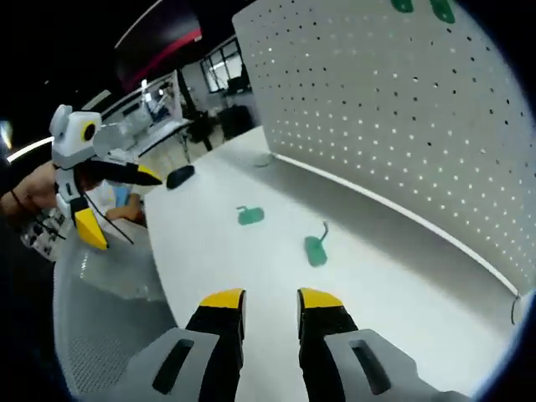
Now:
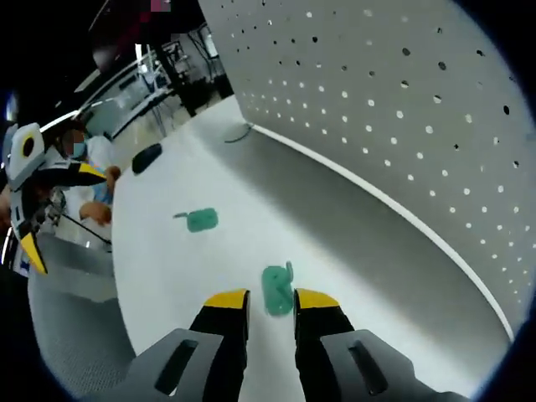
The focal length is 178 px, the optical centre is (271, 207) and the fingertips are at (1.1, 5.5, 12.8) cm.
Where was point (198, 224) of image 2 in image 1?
[247, 219]
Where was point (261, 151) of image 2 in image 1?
[288, 173]
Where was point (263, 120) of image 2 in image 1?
[286, 150]
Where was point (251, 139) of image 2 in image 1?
[276, 165]
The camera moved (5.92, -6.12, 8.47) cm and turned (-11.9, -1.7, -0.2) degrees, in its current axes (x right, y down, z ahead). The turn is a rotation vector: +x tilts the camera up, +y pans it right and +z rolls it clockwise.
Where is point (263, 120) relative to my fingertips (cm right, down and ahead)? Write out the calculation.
Match in image 1: (286, 150)
Lens distortion: too large to triangulate
Estimated depth ≈ 26.4 cm
Right of the camera ≈ -1.2 cm
Down from the camera ≈ -14.1 cm
From the fingertips = (right, down, depth) − fingertips = (-1.2, -14.1, 26.4) − (1.1, 5.5, 12.8) = (-2.3, -19.6, 13.6) cm
Would the fingertips close on that exact spot? no
